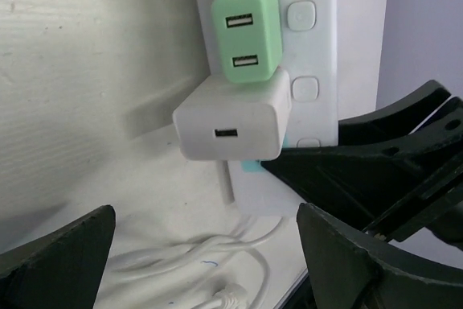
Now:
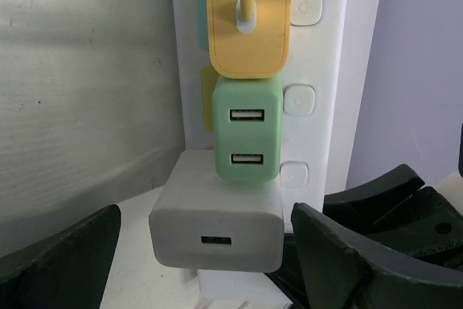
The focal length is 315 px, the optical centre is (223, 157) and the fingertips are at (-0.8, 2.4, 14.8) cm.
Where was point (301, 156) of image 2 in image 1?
[310, 70]
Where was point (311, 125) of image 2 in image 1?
[315, 39]
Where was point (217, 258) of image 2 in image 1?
[228, 149]
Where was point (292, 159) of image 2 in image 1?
[302, 74]
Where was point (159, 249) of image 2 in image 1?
[184, 145]
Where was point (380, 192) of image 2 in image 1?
[404, 108]
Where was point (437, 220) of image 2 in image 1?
[449, 119]
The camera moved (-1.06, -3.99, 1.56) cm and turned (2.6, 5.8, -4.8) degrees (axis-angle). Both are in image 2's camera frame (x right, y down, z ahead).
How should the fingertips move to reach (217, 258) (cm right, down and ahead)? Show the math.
Match in image 1: (228, 149)
Lens distortion: small
Without the rotation = (228, 149) rotated by (-2.6, -5.8, 4.8) degrees = (196, 162)
Parallax in y = 162 - 258 = -96 px
Pixels from centre = 162 - 157 = 5 px
Depth = (focal length · move down - pixels from centre · move ahead) / parallax = (315 · (-3.99) - 5 · 1.56) / (-96) = (-1256.85 - 7.8) / (-96) = -1264.65 / (-96) = 13.2 cm
Right of the camera = (x - centre x) · depth / focal length = (217 - 223) · 13.2 / 315 = -0.3 cm
Down from the camera = (y - centre y) · depth / focal length = (258 - 157) · 13.2 / 315 = 4.2 cm
Offset = (right, down, depth) - fingertips = (-0.3, 4.2, 13.2) - (-0.8, 2.4, 14.8) = (0.5, 1.8, -1.6) cm
Would closing now pinch that exact spot? yes
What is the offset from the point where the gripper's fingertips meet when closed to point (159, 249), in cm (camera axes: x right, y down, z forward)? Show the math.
Match in image 1: (184, 145)
Lens distortion: small
Without the rotation = (184, 145) rotated by (-2.6, -5.8, 4.8) degrees = (152, 155)
Parallax in y = 155 - 249 = -94 px
Pixels from centre = 155 - 157 = -2 px
Depth = (focal length · move down - pixels from centre · move ahead) / parallax = (315 · (-3.99) - (-2) · 1.56) / (-94) = (-1256.85 - (-3.12)) / (-94) = -1253.73 / (-94) = 13.3 cm
Right of the camera = (x - centre x) · depth / focal length = (159 - 223) · 13.3 / 315 = -2.7 cm
Down from the camera = (y - centre y) · depth / focal length = (249 - 157) · 13.3 / 315 = 3.9 cm
Offset = (right, down, depth) - fingertips = (-2.7, 3.9, 13.3) - (-0.8, 2.4, 14.8) = (-1.9, 1.5, -1.5) cm
Would closing now pinch that exact spot? yes
